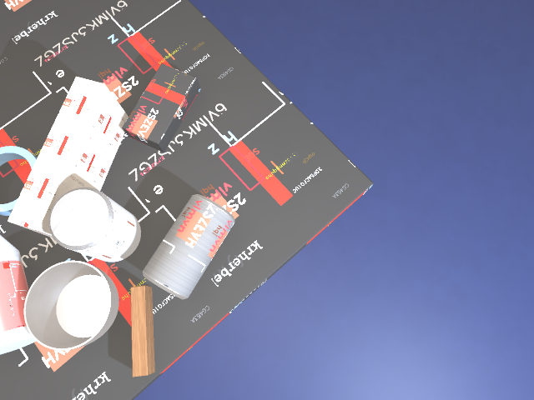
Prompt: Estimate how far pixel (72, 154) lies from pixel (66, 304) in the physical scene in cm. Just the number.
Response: 20.0

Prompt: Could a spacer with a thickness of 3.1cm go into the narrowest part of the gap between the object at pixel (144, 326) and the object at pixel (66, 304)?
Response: no

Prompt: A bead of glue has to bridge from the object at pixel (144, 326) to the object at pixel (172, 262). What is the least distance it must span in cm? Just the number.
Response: 1.0

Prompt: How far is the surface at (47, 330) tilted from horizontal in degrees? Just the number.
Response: 79

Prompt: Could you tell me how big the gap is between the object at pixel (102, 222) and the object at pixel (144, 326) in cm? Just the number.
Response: 4.4

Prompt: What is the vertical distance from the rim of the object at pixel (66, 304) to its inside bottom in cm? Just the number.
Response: 5.2

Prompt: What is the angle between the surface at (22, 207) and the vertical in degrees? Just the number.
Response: 90

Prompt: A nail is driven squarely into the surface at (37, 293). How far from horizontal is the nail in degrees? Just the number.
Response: 5

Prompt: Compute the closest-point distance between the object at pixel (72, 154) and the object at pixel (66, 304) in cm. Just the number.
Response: 3.2

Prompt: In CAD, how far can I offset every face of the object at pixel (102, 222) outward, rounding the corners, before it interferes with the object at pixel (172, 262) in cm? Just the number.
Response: 3.6

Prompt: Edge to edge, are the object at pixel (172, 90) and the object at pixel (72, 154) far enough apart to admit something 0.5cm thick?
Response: yes

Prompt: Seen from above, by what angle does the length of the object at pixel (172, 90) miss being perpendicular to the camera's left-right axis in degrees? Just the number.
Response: 30

